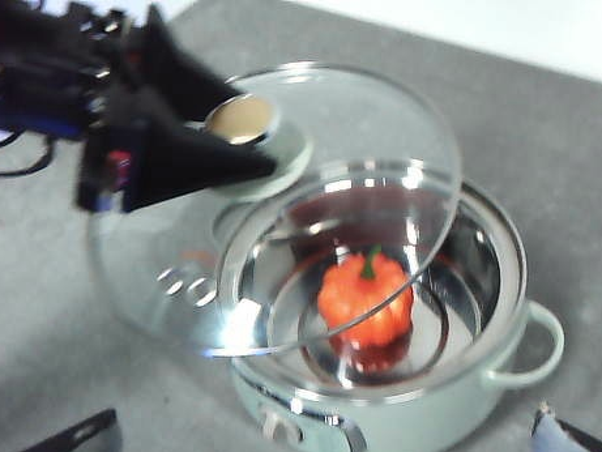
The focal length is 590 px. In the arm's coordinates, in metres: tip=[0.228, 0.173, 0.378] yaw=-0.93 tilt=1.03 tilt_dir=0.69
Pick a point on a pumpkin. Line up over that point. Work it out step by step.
Pumpkin: pixel (364, 295)
Going straight down, the gripper lands: below the image
Gap right in the image ~ 0.011 m
Gap up in the image ~ 0.240 m
Image right, in the arm's axes = (cos(yaw), sin(yaw)) = (cos(-0.93), sin(-0.93)) = (0.598, -0.802)
Image up, in the arm's axes = (-sin(yaw), cos(yaw)) = (0.802, 0.598)
Move = gap right * image right + gap up * image up = 0.011 * (0.598, -0.802) + 0.240 * (0.802, 0.598) = (0.199, 0.135) m
New position = tip + move = (0.228, 0.173) + (0.199, 0.135) = (0.427, 0.308) m
Distance to move = sqrt(0.199**2 + 0.135**2) = 0.240 m
Lined up to begin with (within 0.02 m)? 0.240 >= 0.02, so no
